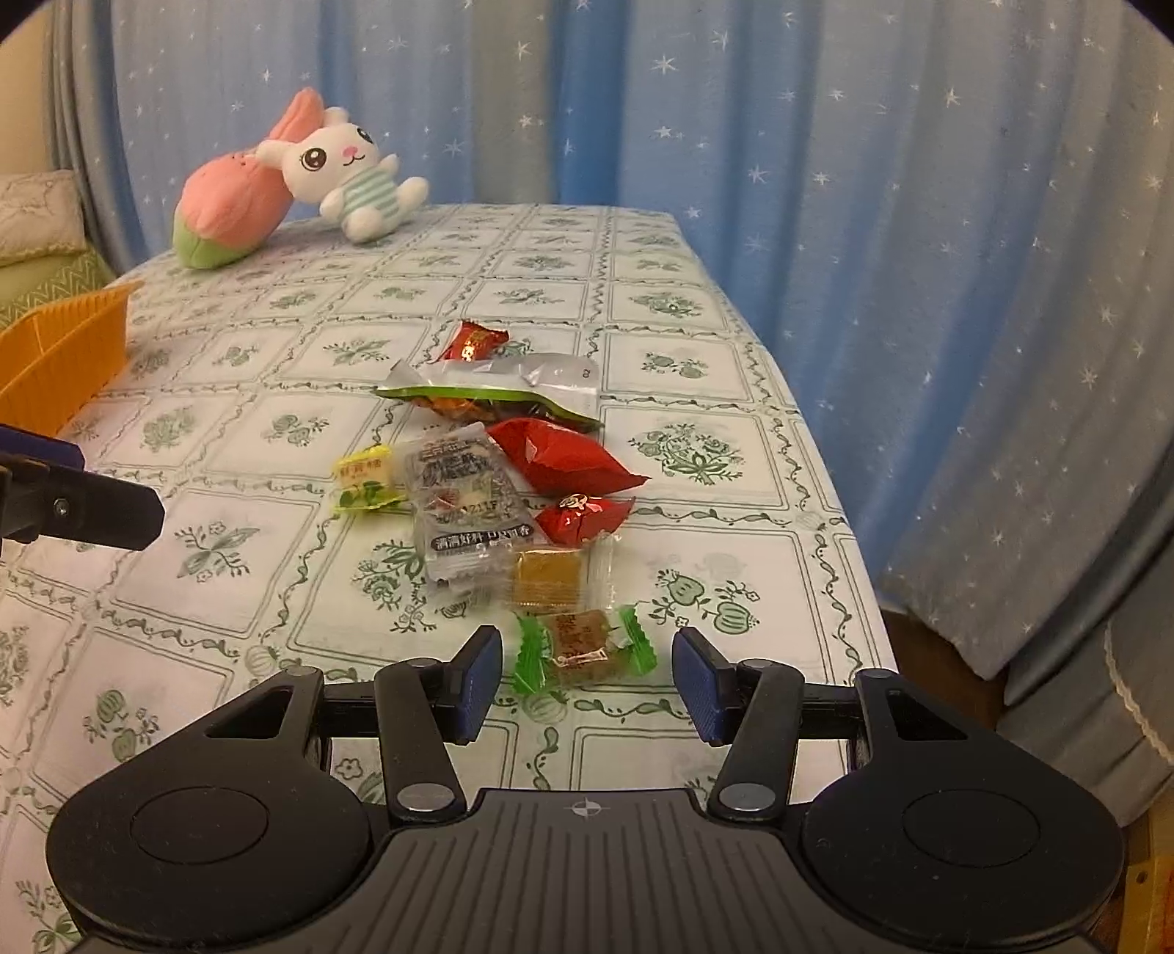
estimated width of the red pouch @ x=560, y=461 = 27mm.
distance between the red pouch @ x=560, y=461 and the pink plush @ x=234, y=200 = 514mm.
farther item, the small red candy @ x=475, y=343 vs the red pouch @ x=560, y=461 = The small red candy.
